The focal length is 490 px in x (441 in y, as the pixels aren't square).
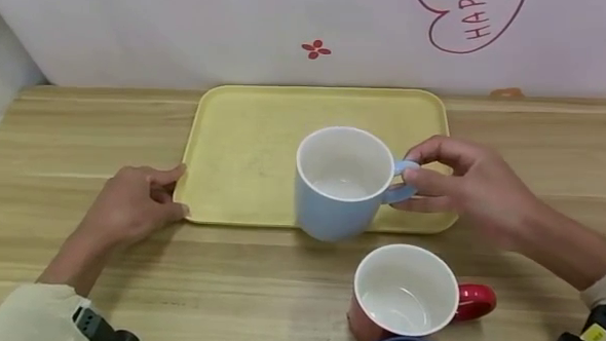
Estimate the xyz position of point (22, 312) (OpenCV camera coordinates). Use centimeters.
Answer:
(-20.0, 11.2, 35.0)

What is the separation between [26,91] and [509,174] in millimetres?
616

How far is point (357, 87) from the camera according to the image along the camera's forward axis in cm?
62.0

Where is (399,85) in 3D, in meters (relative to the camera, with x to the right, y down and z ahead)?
(0.123, -0.120, 0.618)

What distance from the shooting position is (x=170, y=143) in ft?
2.007

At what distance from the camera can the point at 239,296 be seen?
18.92 inches

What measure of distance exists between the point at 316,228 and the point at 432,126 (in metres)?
0.236

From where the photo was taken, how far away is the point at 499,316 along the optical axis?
0.462m

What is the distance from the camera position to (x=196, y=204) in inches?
21.10

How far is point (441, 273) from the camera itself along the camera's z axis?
15.27 inches

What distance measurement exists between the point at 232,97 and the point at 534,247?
388 millimetres

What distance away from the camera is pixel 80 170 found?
1.896 feet

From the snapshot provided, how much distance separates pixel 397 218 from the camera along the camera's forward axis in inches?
19.91

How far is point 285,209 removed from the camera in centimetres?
53.7

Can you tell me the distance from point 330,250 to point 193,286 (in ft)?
0.463

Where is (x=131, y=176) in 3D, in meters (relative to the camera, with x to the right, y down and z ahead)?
(-0.164, 0.006, 0.467)
